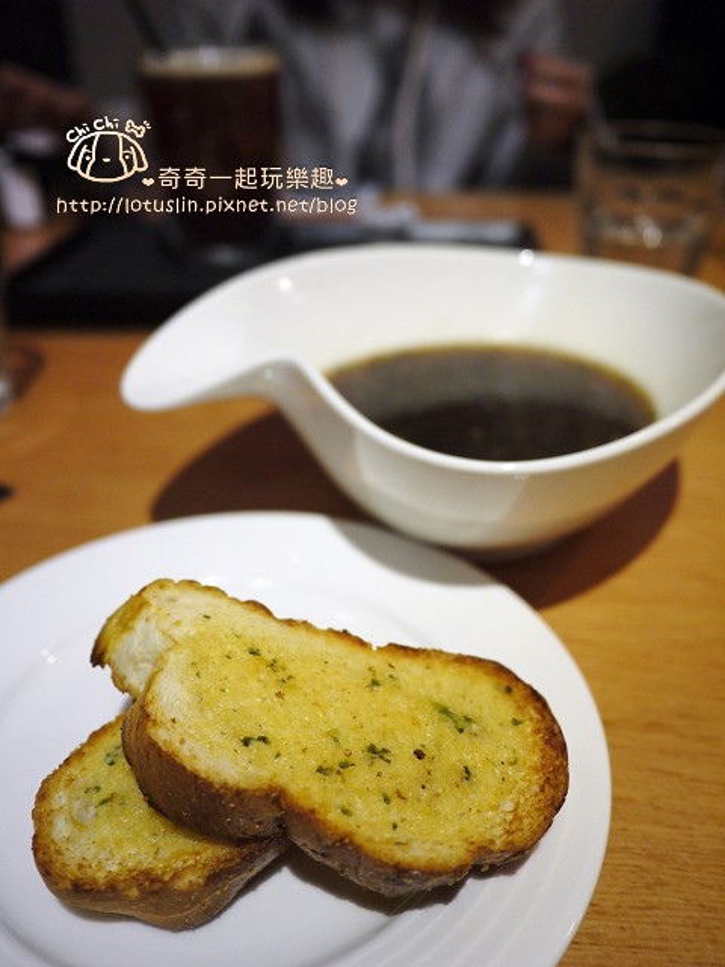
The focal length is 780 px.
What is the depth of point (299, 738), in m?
0.16
